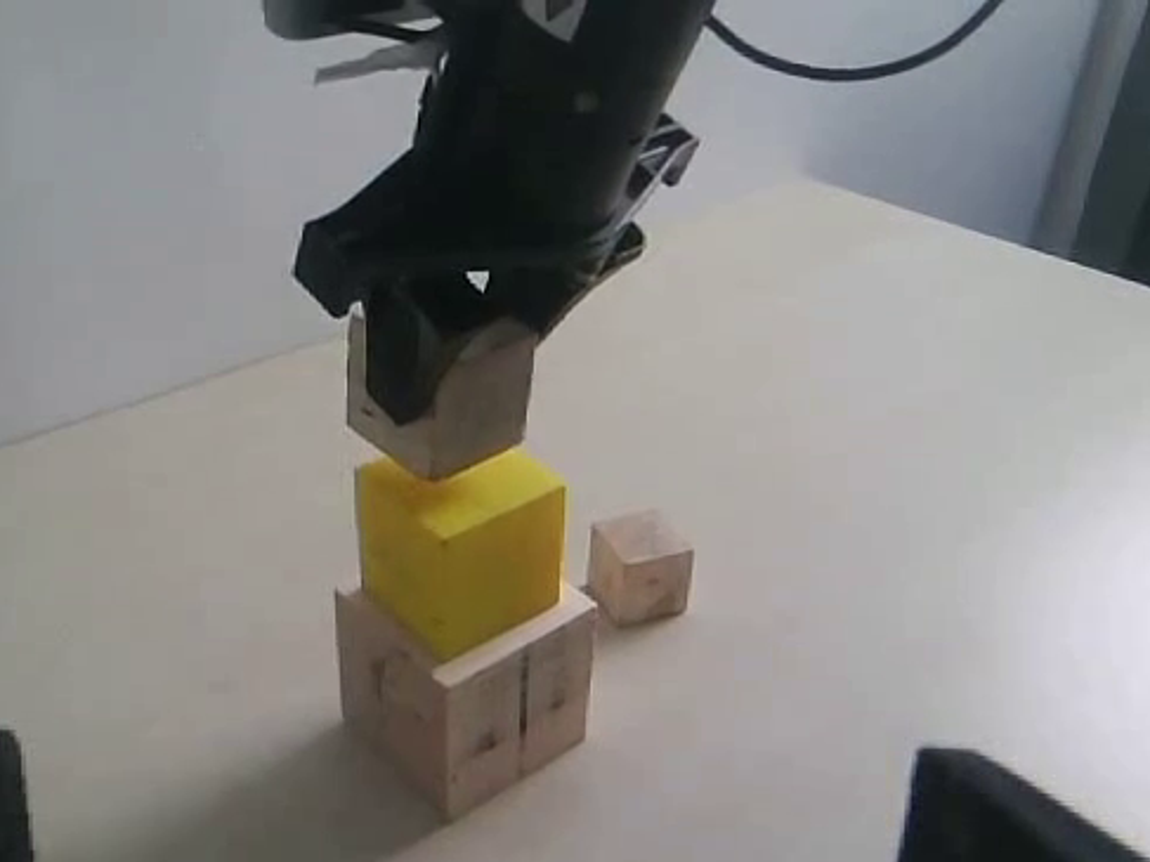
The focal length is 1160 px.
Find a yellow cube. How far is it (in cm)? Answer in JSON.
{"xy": [461, 553], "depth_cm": 42.6}
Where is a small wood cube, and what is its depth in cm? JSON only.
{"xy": [641, 560], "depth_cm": 56.8}
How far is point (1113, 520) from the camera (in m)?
0.657
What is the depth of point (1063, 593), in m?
0.604
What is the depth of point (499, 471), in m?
0.452
